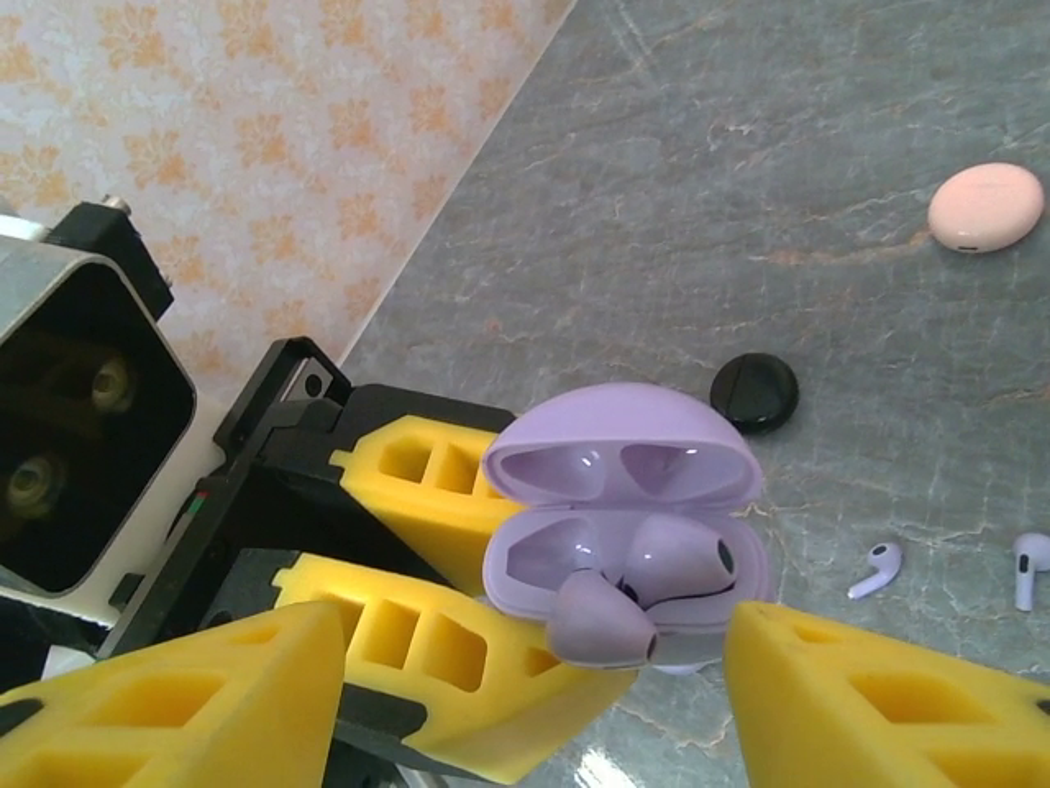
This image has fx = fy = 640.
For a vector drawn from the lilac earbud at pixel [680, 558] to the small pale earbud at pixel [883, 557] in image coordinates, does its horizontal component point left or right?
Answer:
right
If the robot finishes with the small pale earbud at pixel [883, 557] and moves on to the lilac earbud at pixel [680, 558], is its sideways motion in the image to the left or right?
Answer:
left
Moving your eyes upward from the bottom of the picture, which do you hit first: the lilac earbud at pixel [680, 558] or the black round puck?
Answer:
the lilac earbud
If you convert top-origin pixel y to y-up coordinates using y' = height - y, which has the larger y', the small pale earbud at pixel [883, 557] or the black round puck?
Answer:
the black round puck
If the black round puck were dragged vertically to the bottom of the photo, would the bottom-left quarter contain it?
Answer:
no
